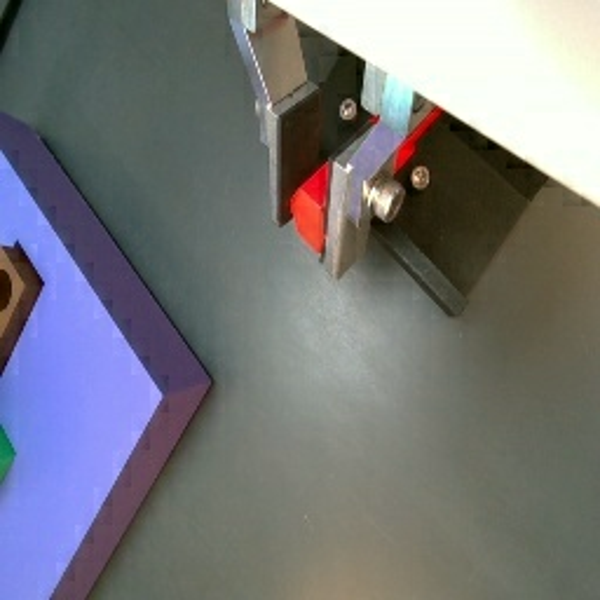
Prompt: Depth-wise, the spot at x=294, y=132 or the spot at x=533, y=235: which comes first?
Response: spot at x=294, y=132

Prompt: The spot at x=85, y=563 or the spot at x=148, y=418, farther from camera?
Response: spot at x=85, y=563

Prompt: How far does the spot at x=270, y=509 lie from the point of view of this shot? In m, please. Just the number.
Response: 0.228

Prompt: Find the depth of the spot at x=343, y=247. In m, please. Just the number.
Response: 0.133

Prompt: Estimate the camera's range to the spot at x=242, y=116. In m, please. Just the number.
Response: 0.242

